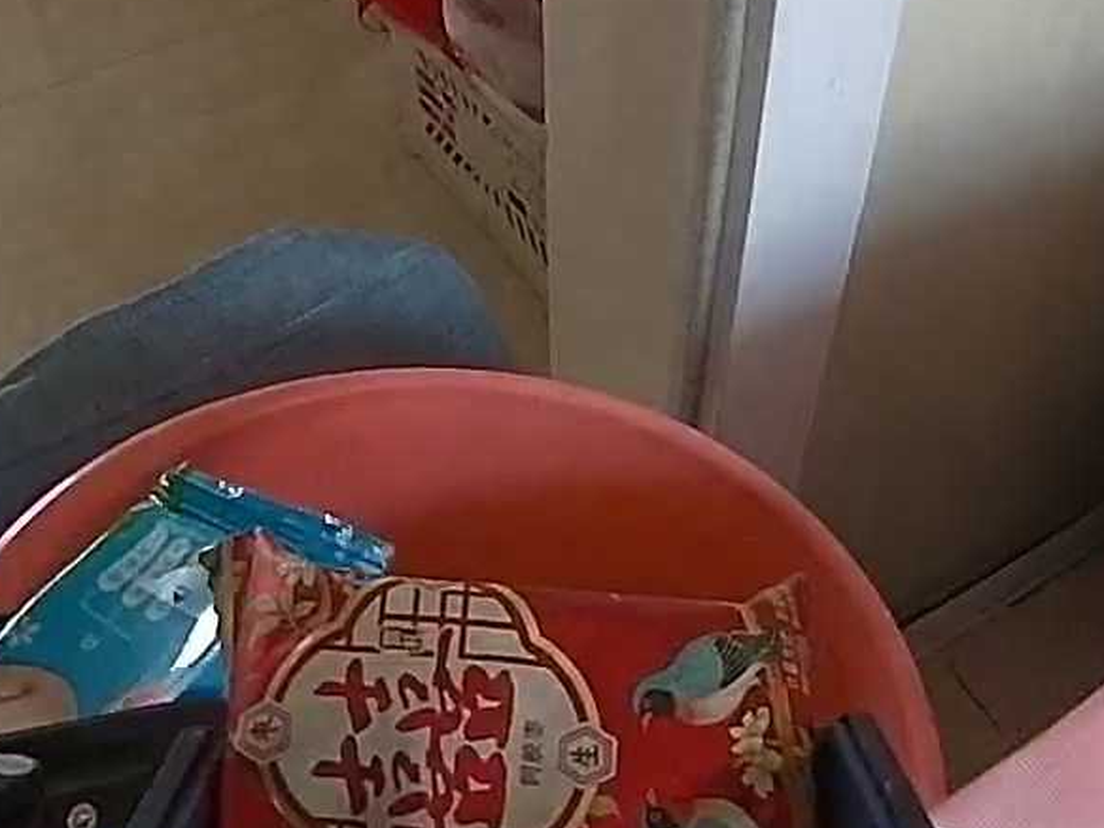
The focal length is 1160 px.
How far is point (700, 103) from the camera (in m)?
0.343
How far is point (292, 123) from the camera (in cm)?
127.2
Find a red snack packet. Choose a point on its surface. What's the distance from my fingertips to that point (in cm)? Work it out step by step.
Where the fingertips would meet: pixel (540, 768), depth: about 12.9 cm
Red snack packet: pixel (477, 789), depth: about 10.9 cm
Forward = object depth - fingertip depth = 10.9 - 12.9 = -2.0 cm
Right of the fingertips: about -0.6 cm
Down from the fingertips: about -0.3 cm
Distance = sqrt(forward^2 + right^2 + down^2) = sqrt((-2.0)^2 + (-0.6)^2 + (-0.3)^2) = 2.1 cm
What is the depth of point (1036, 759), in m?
0.149
